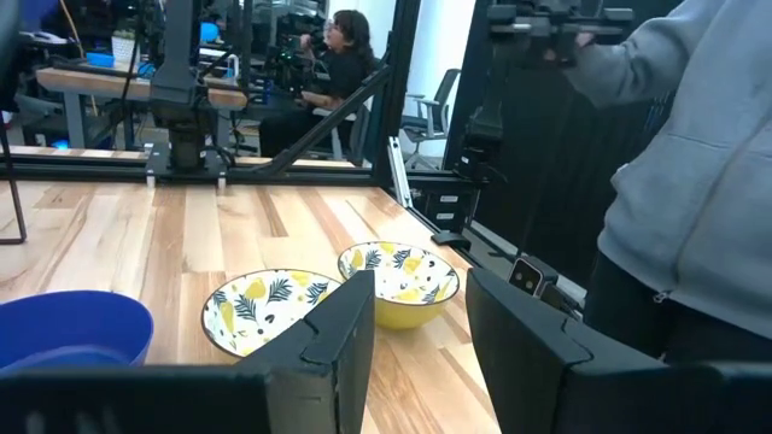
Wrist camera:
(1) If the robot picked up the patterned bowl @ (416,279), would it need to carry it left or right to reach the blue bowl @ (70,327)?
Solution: Left
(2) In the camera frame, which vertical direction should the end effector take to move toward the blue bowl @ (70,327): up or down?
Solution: Down
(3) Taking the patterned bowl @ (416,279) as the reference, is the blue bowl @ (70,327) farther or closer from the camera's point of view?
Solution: Closer
